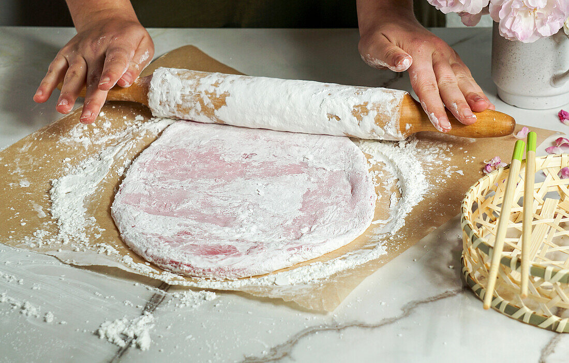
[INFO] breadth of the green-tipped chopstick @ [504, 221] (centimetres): 0.8
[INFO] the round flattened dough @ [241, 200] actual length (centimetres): 26.8
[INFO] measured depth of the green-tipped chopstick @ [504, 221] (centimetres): 61.2
